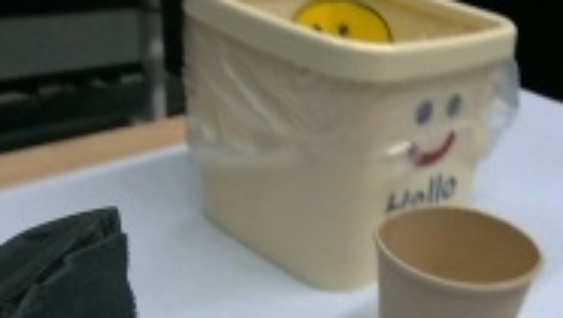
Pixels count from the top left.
the depth at the point at column 128, row 119?
Answer: Roughly 2.36 m
What depth does the camera see the point at column 467, row 92 at?
Answer: Roughly 0.38 m
which one closer to camera, the point at column 488, row 77 or the point at column 10, row 110?
Answer: The point at column 488, row 77
Tell me the distance from the viewpoint to the point at column 74, row 119.
Answer: Roughly 2.33 m
Tell me the distance from the camera to the point at column 237, row 131.
Answer: Roughly 0.39 m
distance camera the point at column 167, row 53
Answer: Roughly 2.76 m
From the point at column 128, row 119, how far is the point at column 467, row 92?
Answer: Roughly 2.08 m
